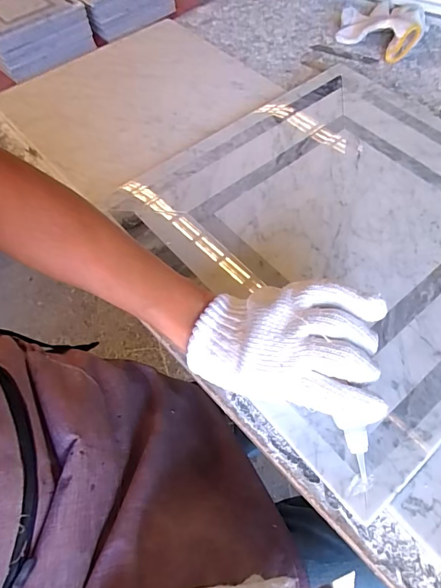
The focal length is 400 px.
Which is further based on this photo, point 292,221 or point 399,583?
point 292,221

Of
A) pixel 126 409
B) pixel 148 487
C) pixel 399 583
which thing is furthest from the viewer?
pixel 126 409

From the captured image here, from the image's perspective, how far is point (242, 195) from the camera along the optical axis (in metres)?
0.44

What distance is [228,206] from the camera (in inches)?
16.89

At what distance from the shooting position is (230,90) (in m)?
0.56

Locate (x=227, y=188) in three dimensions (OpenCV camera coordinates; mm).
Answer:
(12, -113, 445)

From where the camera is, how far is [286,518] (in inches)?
16.20

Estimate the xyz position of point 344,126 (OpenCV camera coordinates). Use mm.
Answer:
(152, -198, 474)

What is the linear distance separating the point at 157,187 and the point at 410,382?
1.082 feet

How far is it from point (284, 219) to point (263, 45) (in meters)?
0.37

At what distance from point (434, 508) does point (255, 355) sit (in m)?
0.17

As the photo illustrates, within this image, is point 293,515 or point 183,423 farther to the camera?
point 183,423

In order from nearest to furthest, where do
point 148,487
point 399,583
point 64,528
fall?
point 399,583, point 64,528, point 148,487

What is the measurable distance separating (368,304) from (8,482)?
285 millimetres

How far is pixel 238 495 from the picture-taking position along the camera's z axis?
421 mm

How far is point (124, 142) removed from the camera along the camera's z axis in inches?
20.92

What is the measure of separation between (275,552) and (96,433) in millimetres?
205

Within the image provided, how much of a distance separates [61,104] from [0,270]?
3.484 feet

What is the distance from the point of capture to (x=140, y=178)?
47.5 cm

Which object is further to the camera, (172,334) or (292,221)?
(292,221)

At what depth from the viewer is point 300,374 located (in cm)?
25.6

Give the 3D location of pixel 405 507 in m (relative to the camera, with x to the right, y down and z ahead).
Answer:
(0.137, 0.157, 0.268)

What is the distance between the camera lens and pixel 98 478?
14.57 inches
